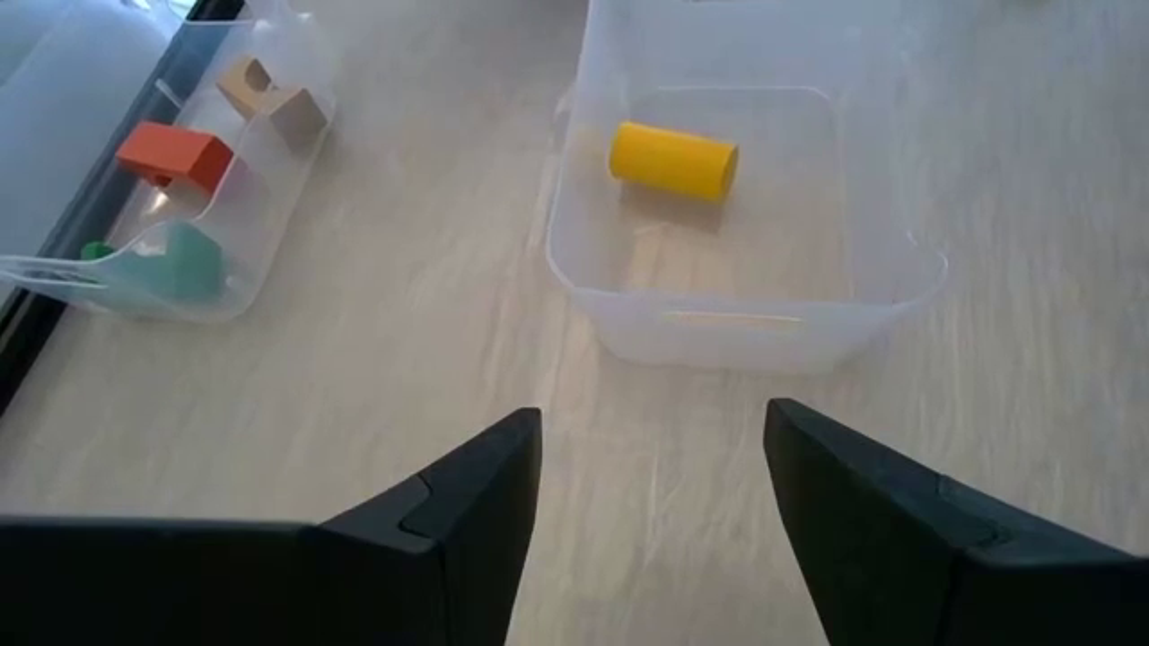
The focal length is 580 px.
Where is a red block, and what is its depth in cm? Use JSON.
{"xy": [169, 153], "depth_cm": 34.1}
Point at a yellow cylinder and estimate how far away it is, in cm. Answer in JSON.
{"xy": [679, 162], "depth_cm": 29.0}
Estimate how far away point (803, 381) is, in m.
0.264
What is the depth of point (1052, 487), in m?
0.230
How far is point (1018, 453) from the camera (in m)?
0.237
